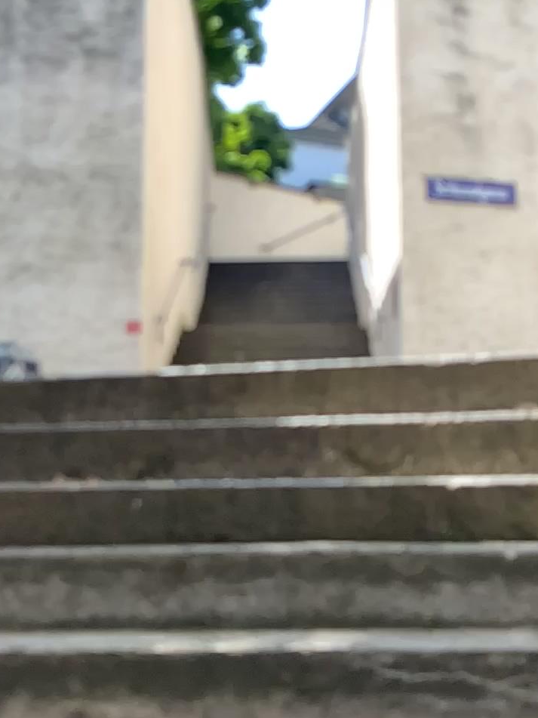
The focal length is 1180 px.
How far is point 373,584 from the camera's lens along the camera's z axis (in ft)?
7.53

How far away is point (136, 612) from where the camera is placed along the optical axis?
7.42 ft

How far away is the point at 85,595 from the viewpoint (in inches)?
92.8

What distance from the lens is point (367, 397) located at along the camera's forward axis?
119 inches

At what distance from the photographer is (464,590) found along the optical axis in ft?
7.35

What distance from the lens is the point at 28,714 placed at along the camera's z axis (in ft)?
6.63
